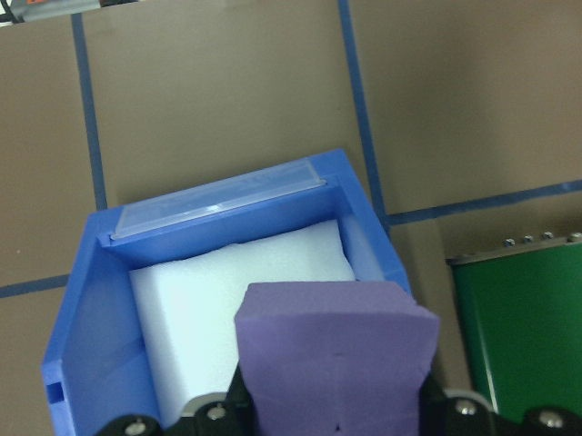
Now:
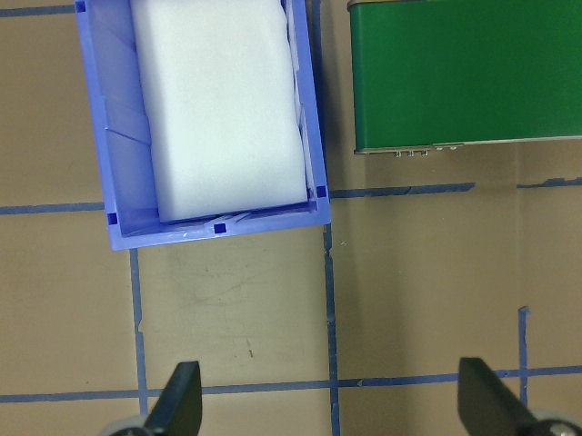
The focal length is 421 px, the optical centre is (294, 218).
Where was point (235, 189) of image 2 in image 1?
out of view
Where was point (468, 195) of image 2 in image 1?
out of view
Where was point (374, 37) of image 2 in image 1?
[500, 311]
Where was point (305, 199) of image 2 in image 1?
out of view
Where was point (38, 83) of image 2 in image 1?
[12, 388]
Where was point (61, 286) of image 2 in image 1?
out of view
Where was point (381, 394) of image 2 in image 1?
out of view
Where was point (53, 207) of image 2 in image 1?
out of view
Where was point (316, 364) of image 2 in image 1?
out of view
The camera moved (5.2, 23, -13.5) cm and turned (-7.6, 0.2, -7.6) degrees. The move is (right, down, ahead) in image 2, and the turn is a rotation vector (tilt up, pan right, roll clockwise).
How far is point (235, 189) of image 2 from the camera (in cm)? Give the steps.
Same point in image 1: out of view, so can't triangulate
Estimated depth ≈ 47.7 cm
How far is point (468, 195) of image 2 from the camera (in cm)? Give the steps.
Same point in image 1: out of view, so can't triangulate
Estimated depth ≈ 51.4 cm
